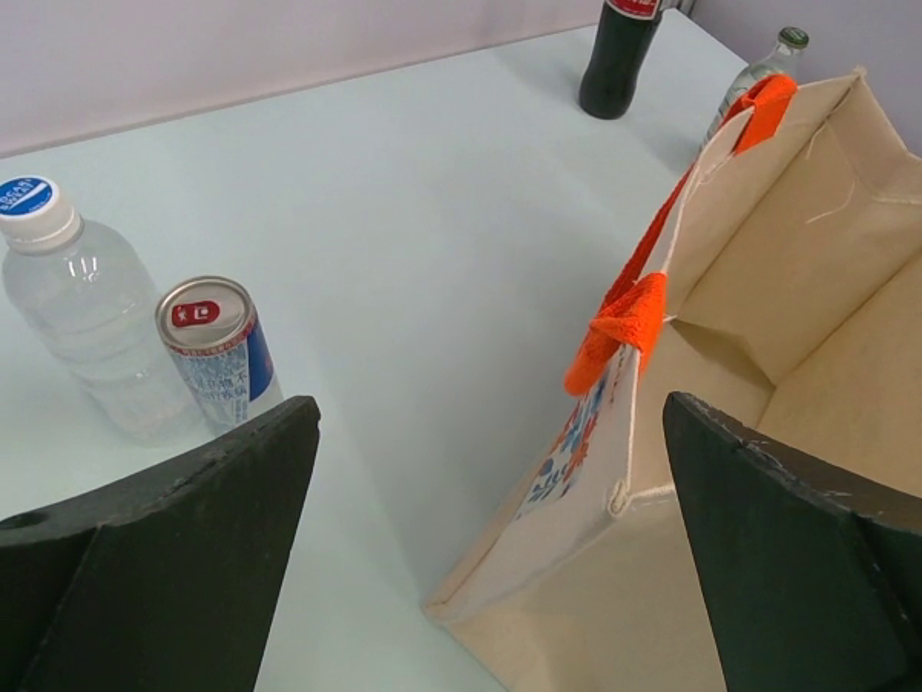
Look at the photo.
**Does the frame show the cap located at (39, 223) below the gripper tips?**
no

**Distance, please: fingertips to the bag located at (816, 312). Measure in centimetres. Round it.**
37 centimetres

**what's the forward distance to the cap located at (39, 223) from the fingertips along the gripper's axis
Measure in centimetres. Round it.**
13 centimetres

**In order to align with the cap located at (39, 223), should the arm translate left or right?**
left

